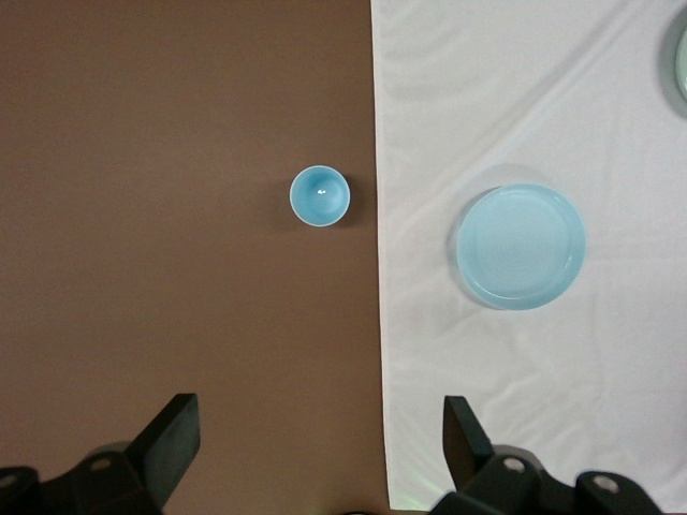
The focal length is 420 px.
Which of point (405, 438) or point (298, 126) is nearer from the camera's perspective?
point (298, 126)

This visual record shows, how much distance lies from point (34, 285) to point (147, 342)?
7.64 inches

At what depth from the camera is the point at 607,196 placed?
59.6 centimetres

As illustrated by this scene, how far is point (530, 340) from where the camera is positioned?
630 millimetres

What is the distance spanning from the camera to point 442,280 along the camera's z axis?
2.036 ft

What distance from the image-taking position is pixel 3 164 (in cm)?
61.4

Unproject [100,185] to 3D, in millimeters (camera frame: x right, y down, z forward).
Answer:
(-367, -115, 615)

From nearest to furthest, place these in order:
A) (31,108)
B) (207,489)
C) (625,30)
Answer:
(625,30)
(31,108)
(207,489)

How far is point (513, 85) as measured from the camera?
57.7 centimetres

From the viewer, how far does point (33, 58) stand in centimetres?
59.2

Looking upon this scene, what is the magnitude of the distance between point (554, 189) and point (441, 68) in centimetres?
23.6

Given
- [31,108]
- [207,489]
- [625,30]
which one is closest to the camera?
[625,30]

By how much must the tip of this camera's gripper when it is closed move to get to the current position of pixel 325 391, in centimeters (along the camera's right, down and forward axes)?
(-2.3, 14.0, 48.8)

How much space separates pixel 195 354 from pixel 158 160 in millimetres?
300

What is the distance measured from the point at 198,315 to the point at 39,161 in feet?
1.071

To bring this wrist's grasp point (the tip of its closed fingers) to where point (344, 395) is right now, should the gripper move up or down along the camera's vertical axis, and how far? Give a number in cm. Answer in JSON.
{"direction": "down", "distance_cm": 14.7}

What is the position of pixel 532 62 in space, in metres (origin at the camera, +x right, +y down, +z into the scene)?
(0.258, -0.277, 0.572)

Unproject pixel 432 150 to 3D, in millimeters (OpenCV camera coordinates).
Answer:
(122, -159, 594)

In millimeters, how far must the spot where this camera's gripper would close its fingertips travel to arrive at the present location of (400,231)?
469

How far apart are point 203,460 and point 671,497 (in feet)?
2.473

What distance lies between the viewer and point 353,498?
679 mm

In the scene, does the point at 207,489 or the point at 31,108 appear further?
the point at 207,489

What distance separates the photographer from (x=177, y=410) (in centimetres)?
13.5

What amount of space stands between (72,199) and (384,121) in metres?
0.478

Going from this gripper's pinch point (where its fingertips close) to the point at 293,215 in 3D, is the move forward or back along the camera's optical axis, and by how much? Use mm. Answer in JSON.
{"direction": "forward", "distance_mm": 450}

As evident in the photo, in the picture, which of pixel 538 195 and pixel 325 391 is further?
pixel 325 391

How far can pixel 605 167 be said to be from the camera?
59.0 centimetres
